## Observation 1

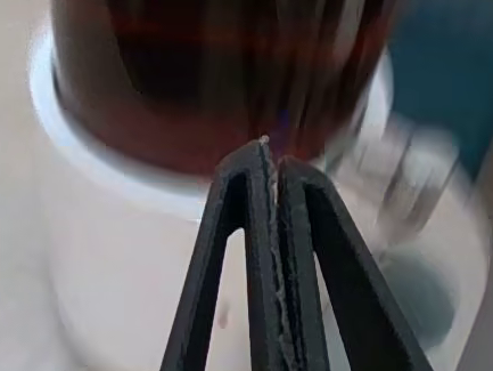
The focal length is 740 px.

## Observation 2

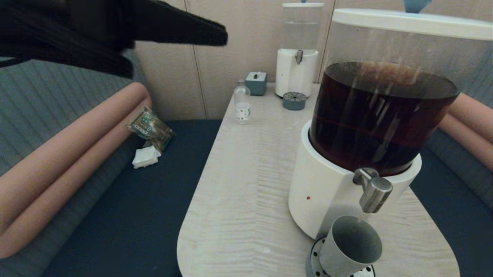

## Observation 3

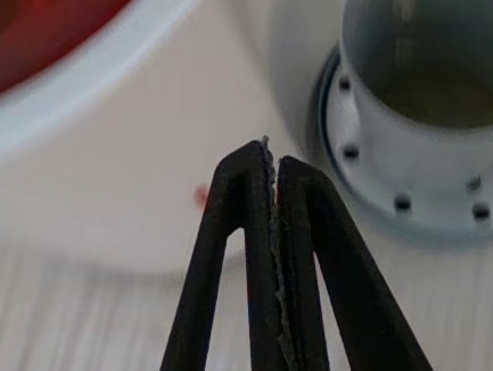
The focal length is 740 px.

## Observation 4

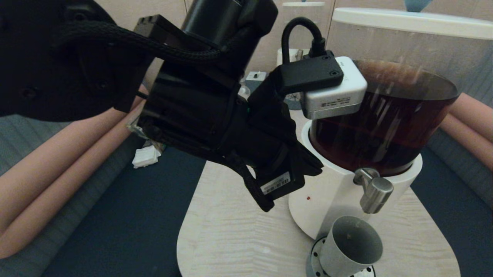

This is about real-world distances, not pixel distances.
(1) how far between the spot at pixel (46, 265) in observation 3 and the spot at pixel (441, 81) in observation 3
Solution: 24.6 centimetres.
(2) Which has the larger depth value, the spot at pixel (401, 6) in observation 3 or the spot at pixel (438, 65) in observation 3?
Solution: The spot at pixel (438, 65) in observation 3.
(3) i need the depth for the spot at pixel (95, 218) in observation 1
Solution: 43.0 centimetres.
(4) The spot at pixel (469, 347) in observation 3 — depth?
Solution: 37.6 centimetres.
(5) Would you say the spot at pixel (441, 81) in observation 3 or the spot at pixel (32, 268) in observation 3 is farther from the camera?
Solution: The spot at pixel (32, 268) in observation 3.
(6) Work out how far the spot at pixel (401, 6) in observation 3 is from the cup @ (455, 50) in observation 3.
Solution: 4.9 centimetres.
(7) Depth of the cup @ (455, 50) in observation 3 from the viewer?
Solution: 33.3 centimetres.
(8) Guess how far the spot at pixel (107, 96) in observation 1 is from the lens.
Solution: 38.7 centimetres.
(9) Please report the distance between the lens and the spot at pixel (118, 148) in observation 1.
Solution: 40.8 centimetres.
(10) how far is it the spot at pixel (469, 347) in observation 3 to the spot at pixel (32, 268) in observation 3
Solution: 24.9 centimetres.
